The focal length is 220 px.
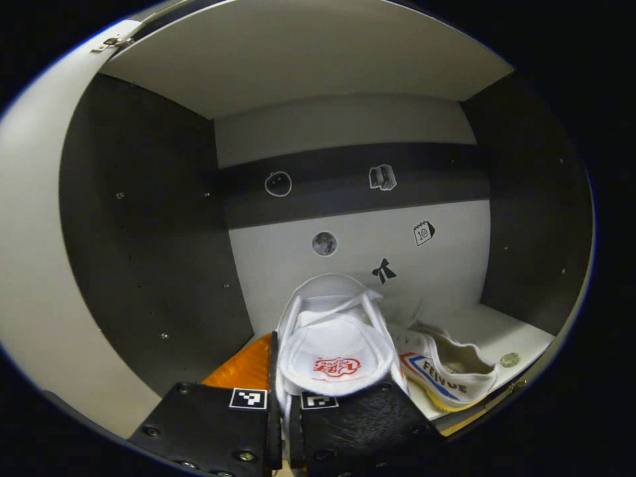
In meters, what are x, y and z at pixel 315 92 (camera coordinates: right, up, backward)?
(0.007, 0.264, -0.262)

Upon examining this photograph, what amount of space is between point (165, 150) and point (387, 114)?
1.070 ft

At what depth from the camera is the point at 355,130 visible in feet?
0.928

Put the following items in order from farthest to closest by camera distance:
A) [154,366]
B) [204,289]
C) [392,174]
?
[392,174] > [204,289] > [154,366]

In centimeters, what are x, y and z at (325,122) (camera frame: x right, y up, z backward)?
(1.8, 20.2, -28.0)

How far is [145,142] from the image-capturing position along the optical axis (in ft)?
0.460

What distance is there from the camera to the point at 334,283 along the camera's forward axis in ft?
1.042

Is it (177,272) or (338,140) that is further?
(338,140)

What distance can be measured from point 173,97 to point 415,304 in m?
0.528

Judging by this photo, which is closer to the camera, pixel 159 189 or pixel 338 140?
pixel 159 189

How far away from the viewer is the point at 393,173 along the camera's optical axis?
29.5 centimetres

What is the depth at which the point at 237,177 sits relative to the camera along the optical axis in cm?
29.9

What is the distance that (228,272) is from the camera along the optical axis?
0.302m

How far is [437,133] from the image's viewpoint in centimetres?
28.0

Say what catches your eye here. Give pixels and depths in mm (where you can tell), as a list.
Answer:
- dark round sticker (324, 244): 316 mm
- black bow sticker (383, 270): 323 mm
- book-shaped sticker (383, 177): 297 mm
- small round disc (508, 360)
- round outline sticker (278, 183): 299 mm
- calendar-like sticker (424, 232): 312 mm

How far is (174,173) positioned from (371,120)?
0.969 feet

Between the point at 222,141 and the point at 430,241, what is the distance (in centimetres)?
38.5

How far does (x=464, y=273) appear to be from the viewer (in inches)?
12.76
